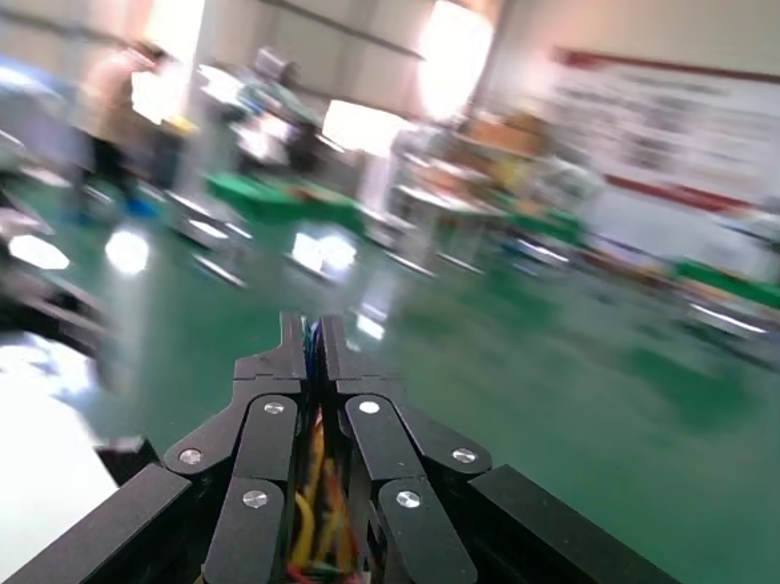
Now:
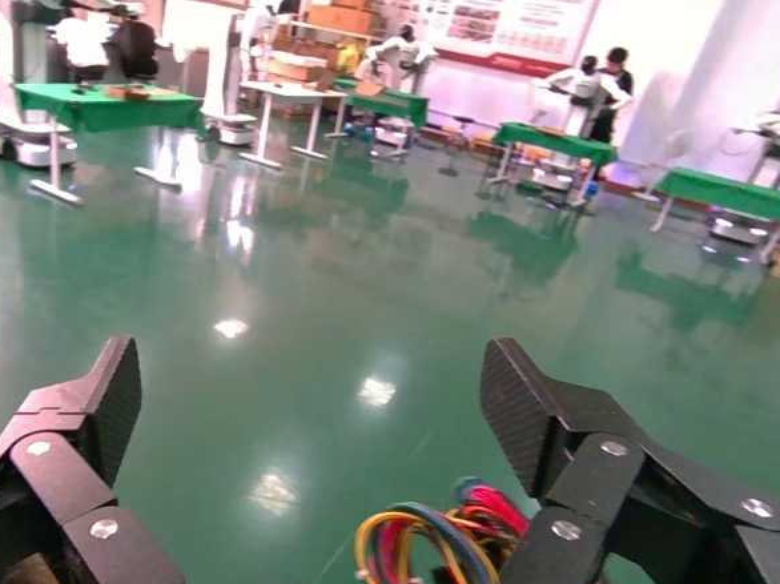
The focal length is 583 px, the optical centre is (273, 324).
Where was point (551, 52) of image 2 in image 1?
[735, 189]
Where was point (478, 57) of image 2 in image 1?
[652, 187]
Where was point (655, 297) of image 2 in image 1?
out of view
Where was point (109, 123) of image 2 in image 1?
[279, 217]
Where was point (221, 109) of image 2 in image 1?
[379, 212]
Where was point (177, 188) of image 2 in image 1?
[328, 281]
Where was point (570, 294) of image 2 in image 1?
[744, 458]
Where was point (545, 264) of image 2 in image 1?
[714, 418]
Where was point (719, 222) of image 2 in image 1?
out of view
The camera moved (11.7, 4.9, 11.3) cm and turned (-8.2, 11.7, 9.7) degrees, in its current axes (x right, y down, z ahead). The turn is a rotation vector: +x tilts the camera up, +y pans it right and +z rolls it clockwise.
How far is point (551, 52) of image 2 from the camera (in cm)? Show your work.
In image 1: (735, 189)
Lens distortion: small
With the camera's turn undone = (735, 189) rotated by (8.2, -11.7, -9.7) degrees = (551, 58)
Parallax in y = 58 - 52 = 6 px, too small to triangulate
Depth by eye: about 671.2 cm
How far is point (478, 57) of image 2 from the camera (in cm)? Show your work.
In image 1: (652, 187)
Lens distortion: small
With the camera's turn undone = (652, 187) rotated by (8.2, -11.7, -9.7) degrees = (482, 64)
Parallax in y = 64 - 57 = 7 px, too small to triangulate
Depth by eye: about 717.5 cm
